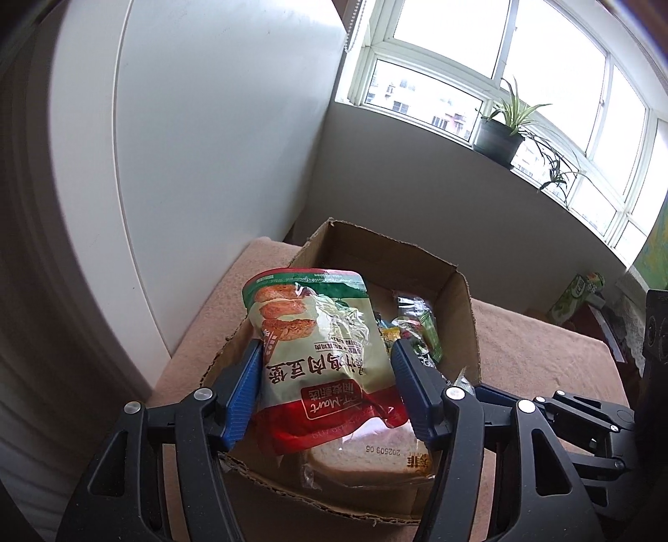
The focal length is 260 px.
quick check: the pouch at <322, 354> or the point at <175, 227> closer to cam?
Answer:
pouch at <322, 354>
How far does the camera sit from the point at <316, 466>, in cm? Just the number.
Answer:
10.1
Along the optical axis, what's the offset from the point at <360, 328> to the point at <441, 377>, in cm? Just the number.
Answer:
-3.9
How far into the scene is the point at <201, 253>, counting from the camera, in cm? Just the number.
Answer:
21.1
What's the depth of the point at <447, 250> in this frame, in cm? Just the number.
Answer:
74.8
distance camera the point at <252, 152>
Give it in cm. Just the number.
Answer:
25.3
